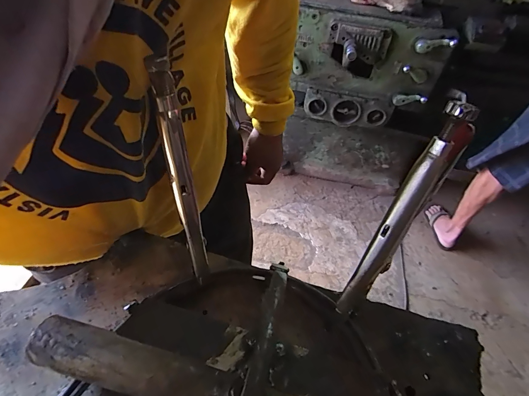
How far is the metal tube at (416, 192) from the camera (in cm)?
20.1
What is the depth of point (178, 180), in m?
0.204
